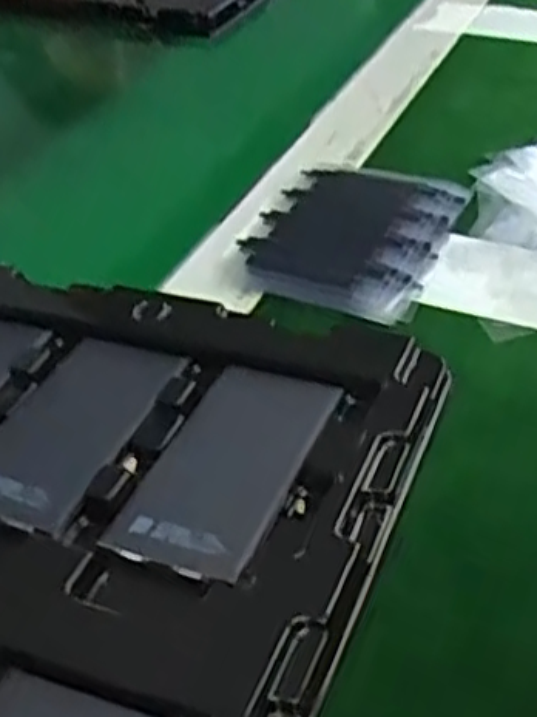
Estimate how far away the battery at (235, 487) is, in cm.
28.0
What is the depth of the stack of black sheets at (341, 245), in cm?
38.0
